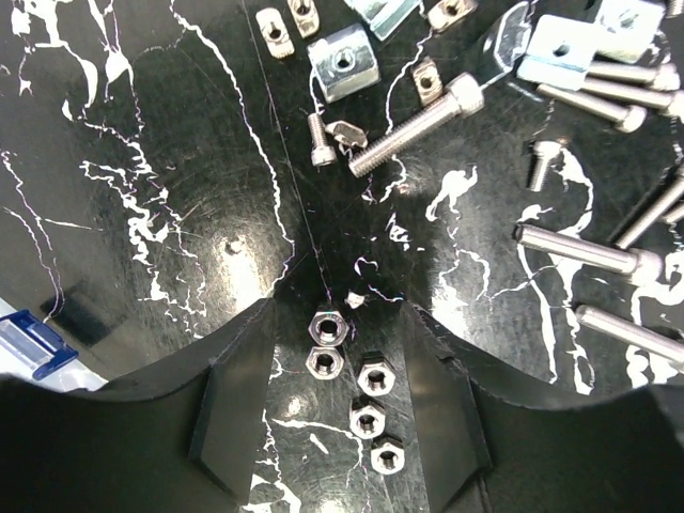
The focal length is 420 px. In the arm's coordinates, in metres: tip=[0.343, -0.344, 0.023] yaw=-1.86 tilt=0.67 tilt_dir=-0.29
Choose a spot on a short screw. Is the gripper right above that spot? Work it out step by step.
Short screw: at (324, 155)
Going straight down, the gripper lands at: (338, 308)
Error right in the picture ~ -0.005 m
Error up in the picture ~ 0.055 m
Picture right, in the arm's axes = (cos(yaw), sin(yaw)) = (cos(-1.86), sin(-1.86)) = (-0.285, -0.958)
Picture up, in the arm's axes = (-sin(yaw), cos(yaw)) = (0.958, -0.285)
Move = error right * picture right + error up * picture up = -0.005 * (-0.285, -0.958) + 0.055 * (0.958, -0.285) = (0.054, -0.011) m
Goal = tip + move = (0.343, -0.344) + (0.054, -0.011) = (0.397, -0.355) m
Distance to move = sqrt(0.054**2 + (-0.011)**2) = 0.055 m
Lined up (within 0.02 m)? 0.055 >= 0.02, so no
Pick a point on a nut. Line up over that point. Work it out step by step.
Nut: at (324, 360)
Going straight down, the gripper lands at: (338, 308)
Error right in the picture ~ -0.006 m
Error up in the picture ~ -0.023 m
Picture right, in the arm's axes = (cos(yaw), sin(yaw)) = (cos(-1.86), sin(-1.86)) = (-0.285, -0.958)
Picture up, in the arm's axes = (-sin(yaw), cos(yaw)) = (0.958, -0.285)
Move = error right * picture right + error up * picture up = -0.006 * (-0.285, -0.958) + (-0.023) * (0.958, -0.285) = (-0.020, 0.012) m
Goal = tip + move = (0.343, -0.344) + (-0.020, 0.012) = (0.323, -0.332) m
Distance to move = sqrt((-0.020)**2 + 0.012**2) = 0.023 m
Lined up to begin with (within 0.02 m)? 0.023 >= 0.02, so no
